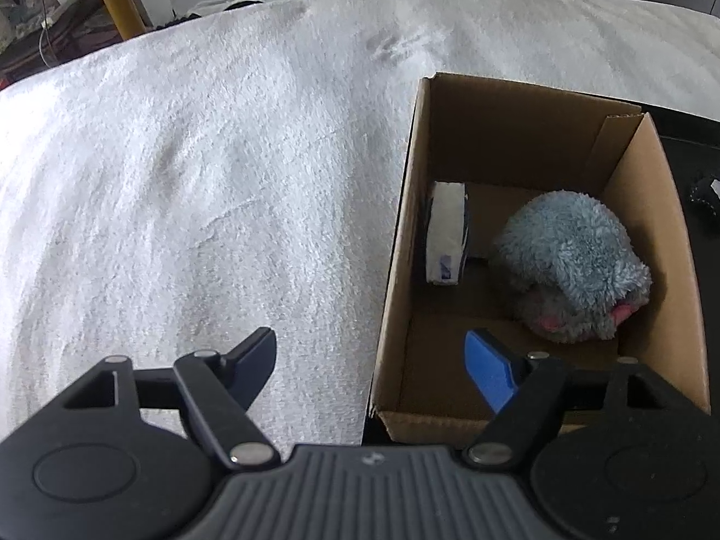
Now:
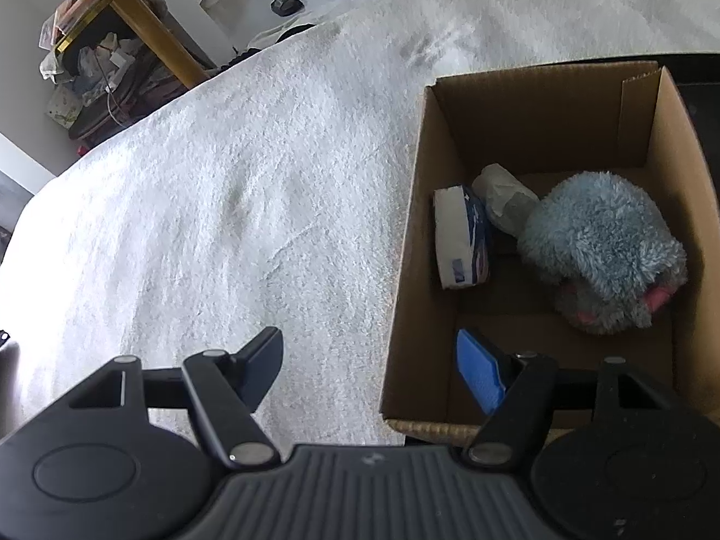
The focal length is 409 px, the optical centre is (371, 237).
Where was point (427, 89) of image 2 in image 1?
[425, 80]
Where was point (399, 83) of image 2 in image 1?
[362, 73]
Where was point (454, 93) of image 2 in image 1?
[449, 90]
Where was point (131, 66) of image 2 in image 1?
[72, 5]
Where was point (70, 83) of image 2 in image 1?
[9, 9]
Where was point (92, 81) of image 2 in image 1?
[29, 13]
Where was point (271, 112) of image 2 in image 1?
[220, 76]
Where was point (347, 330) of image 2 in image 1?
[289, 314]
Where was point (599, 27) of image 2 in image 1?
[566, 64]
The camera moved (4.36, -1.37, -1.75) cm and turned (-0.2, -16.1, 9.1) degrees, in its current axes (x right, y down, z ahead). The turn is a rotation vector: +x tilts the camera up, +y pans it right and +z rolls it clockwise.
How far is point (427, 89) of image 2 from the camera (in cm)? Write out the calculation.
In image 1: (425, 80)
Lens distortion: too large to triangulate
Depth by eye: about 21.8 cm
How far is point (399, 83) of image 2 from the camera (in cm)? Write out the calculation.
In image 1: (362, 73)
Lens distortion: too large to triangulate
Depth by eye: about 39.5 cm
